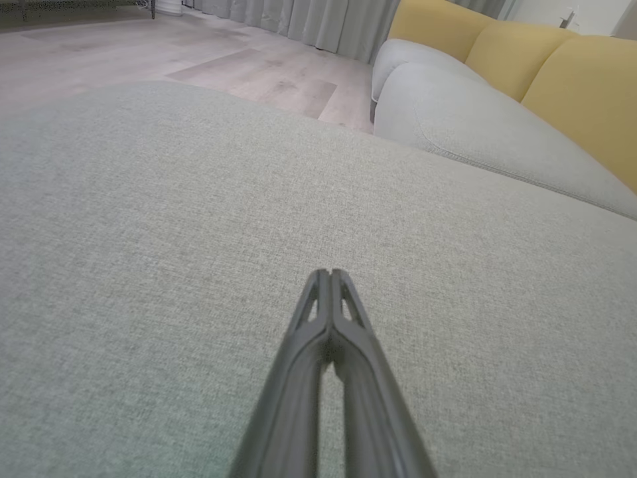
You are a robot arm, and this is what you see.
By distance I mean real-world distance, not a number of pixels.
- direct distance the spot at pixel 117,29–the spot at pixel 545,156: 243.5 centimetres.
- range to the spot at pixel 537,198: 36.2 centimetres.
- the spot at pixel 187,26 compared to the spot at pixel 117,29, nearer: The spot at pixel 117,29.
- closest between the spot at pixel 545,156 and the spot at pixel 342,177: The spot at pixel 342,177.
